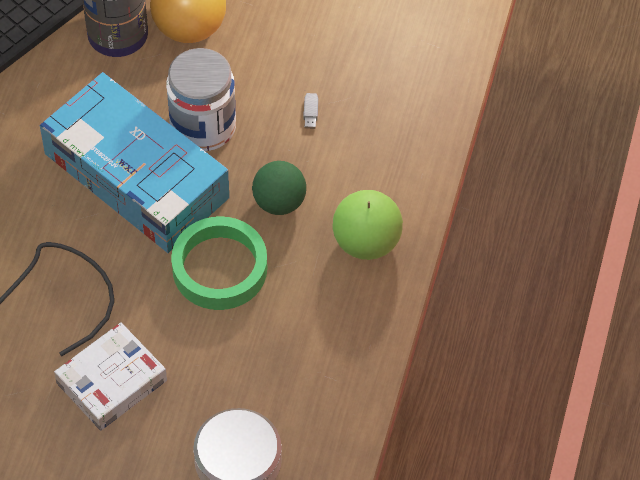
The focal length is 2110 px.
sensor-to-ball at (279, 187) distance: 2.2 metres
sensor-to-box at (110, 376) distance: 2.1 metres
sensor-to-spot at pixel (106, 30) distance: 2.3 metres
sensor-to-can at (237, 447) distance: 2.0 metres
